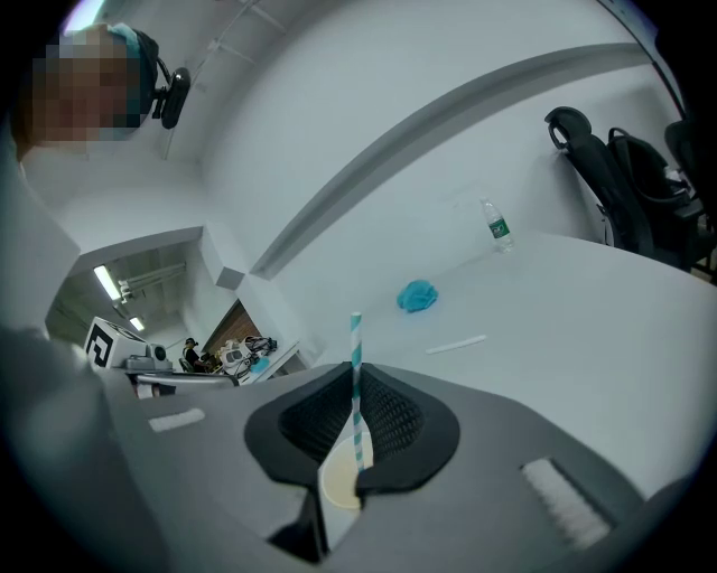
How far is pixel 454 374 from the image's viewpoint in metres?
0.24

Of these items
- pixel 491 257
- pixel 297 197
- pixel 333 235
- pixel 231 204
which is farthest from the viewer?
pixel 231 204

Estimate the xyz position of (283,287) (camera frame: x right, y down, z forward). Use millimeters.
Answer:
(-655, 38, 1409)

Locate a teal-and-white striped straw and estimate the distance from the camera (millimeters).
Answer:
[355, 385], 100 millimeters

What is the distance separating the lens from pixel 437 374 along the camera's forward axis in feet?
0.87

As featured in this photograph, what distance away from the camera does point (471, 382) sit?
205 mm

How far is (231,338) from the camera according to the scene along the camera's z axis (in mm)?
2379

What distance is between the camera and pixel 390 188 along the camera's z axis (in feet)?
2.83

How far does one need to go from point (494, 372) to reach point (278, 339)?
1.59 metres

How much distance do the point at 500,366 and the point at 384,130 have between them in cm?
97.4

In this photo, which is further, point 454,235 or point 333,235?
point 333,235

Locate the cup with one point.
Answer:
[336, 485]

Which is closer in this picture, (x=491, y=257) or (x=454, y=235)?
(x=491, y=257)

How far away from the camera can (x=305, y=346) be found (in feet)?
4.72

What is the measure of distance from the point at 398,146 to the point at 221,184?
60.79 inches

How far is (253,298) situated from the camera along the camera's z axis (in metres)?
1.39

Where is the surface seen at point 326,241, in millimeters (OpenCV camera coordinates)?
(-218, -282, 1113)

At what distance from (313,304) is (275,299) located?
0.41 m

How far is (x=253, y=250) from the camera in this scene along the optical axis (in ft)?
4.05
